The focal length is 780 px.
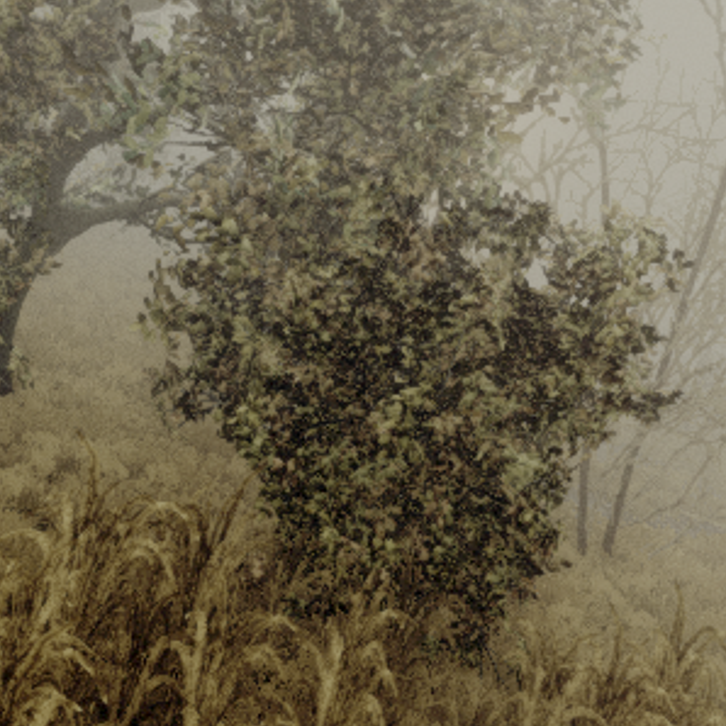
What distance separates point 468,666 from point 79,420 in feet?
18.9

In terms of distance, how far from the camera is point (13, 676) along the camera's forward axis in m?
4.15

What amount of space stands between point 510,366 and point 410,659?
8.32ft

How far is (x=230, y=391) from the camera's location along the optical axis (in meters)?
7.99

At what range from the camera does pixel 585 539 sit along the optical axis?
476 inches

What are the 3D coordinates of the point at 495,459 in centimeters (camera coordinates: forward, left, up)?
(569, -88, -63)

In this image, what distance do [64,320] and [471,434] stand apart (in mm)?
11086

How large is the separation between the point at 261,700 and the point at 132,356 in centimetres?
935

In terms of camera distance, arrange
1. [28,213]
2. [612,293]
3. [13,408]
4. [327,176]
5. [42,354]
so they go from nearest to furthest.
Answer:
[612,293] < [327,176] < [13,408] < [42,354] < [28,213]

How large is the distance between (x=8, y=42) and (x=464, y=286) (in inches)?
202

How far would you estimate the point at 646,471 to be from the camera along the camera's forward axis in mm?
18997

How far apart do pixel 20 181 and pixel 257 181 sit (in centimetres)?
277

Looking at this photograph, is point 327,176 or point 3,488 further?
point 3,488

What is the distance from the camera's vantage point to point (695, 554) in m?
13.8

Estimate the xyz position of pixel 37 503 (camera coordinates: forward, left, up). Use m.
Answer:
(8.21, 3.50, -1.46)

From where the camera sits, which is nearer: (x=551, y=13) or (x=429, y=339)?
(x=429, y=339)

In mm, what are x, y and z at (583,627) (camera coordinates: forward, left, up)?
(8960, -2246, -2705)

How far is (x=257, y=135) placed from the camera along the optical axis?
6.68 meters

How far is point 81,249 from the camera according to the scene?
26593mm

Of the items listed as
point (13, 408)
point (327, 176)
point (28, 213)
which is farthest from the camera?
point (28, 213)

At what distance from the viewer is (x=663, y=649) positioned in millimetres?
6452

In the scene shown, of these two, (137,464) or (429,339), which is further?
(137,464)

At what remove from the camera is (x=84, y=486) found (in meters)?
8.28
